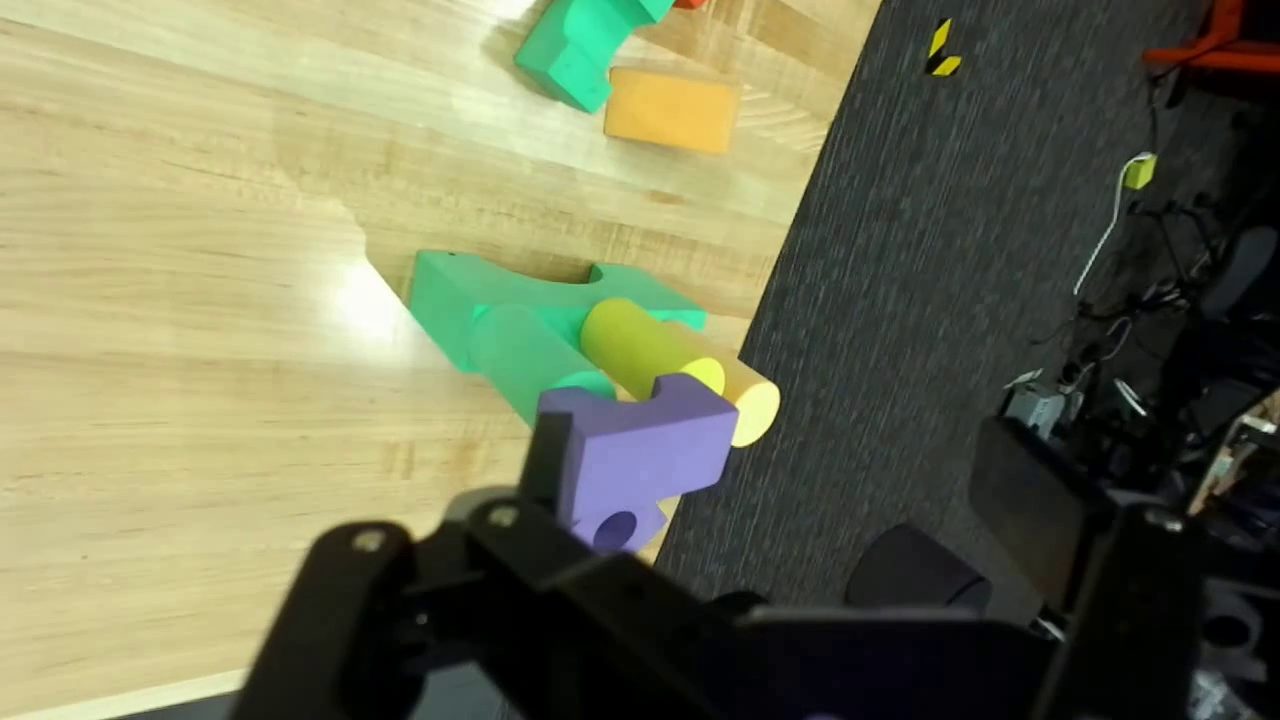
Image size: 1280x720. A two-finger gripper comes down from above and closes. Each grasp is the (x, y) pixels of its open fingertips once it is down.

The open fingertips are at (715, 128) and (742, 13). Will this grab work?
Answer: No

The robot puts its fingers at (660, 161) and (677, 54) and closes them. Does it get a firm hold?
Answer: Yes

